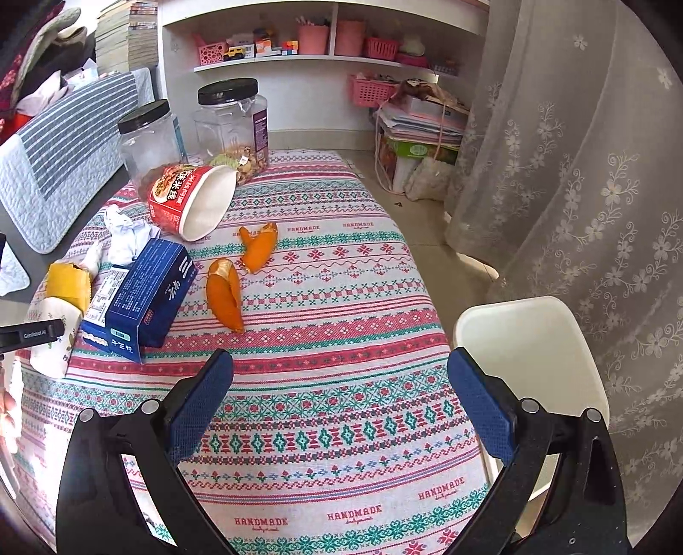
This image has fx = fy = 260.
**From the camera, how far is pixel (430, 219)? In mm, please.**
Maybe 805 millimeters.

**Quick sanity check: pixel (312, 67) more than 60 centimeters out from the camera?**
Yep.

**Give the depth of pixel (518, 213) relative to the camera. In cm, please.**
The depth is 51.3 centimeters.

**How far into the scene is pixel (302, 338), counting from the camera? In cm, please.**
About 23.4 centimeters from the camera.

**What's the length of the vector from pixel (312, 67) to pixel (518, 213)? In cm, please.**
Approximately 92.0 centimeters.

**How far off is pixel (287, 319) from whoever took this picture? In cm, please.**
The camera is 24.5 centimeters from pixel (287, 319).

